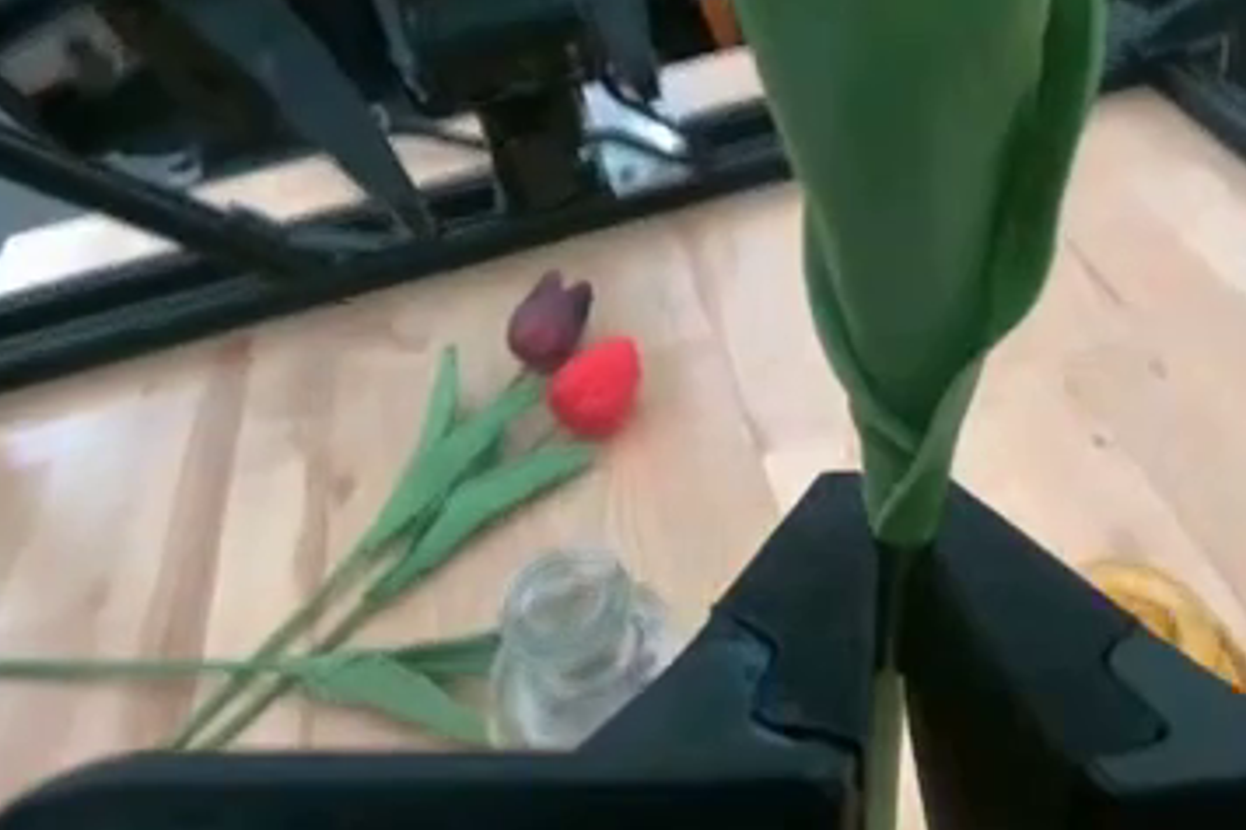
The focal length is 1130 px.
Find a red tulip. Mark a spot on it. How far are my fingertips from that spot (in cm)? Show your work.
Where the fingertips would meet: at (899, 513), depth ≈ 10.9 cm
Red tulip: at (593, 386), depth ≈ 49.2 cm
Forward = object depth − fingertip depth = 49.2 − 10.9 = 38.3 cm
Right of the fingertips ≈ -9.6 cm
Down from the fingertips ≈ 1.0 cm
Distance = √(forward² + right² + down²) = √(38.3² + (-9.6)² + 1.0²) = 39.5 cm
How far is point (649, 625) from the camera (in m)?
0.296
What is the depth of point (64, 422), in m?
0.565
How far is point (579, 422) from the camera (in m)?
0.494
